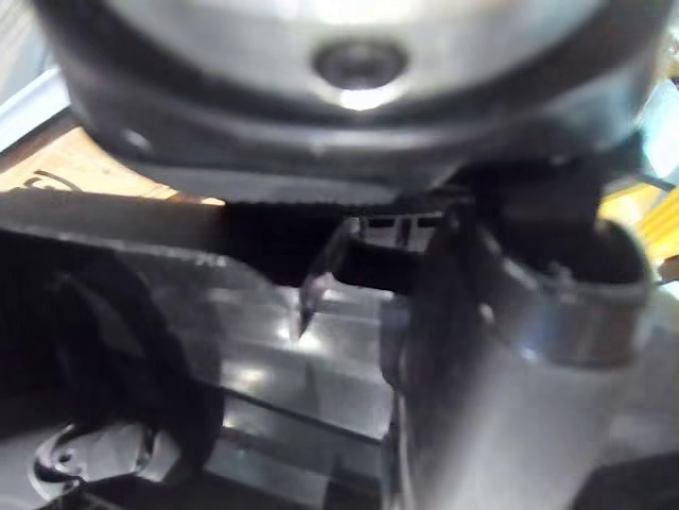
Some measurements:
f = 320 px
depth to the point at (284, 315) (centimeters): 10.1
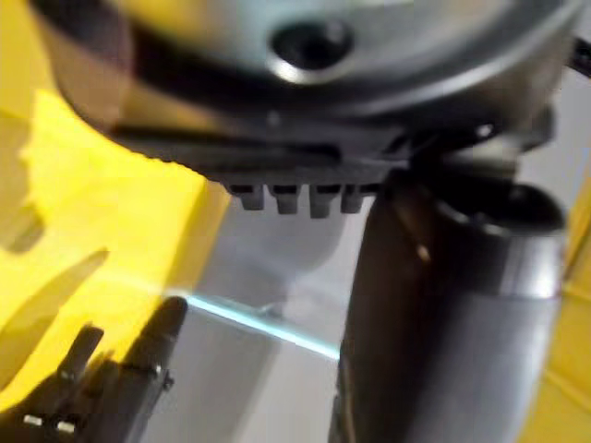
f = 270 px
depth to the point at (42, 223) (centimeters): 14.4
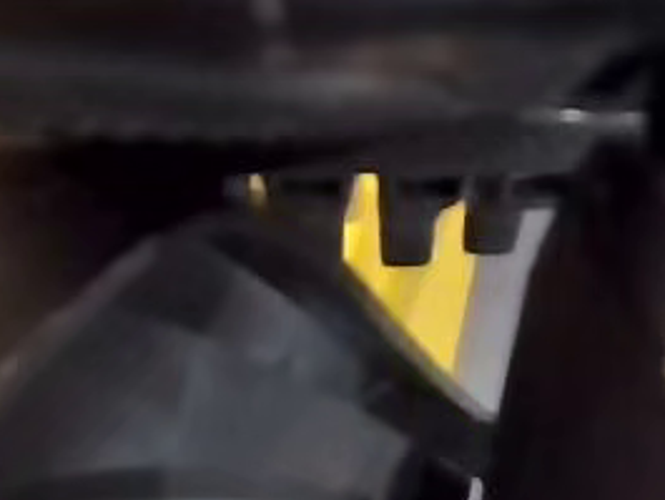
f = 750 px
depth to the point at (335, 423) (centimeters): 16.2
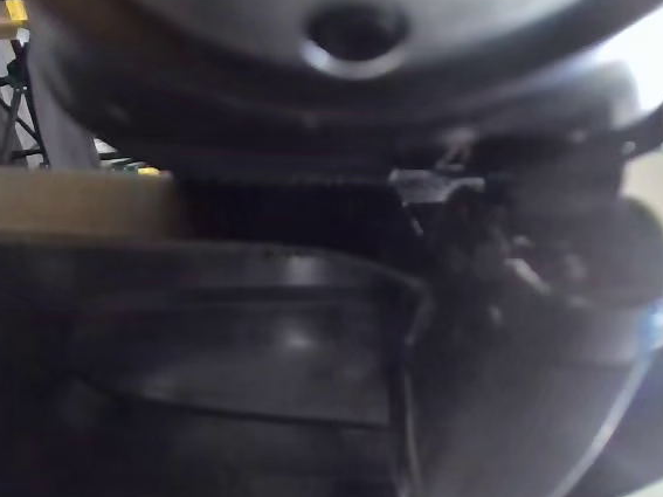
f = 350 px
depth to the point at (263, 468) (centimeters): 10.6
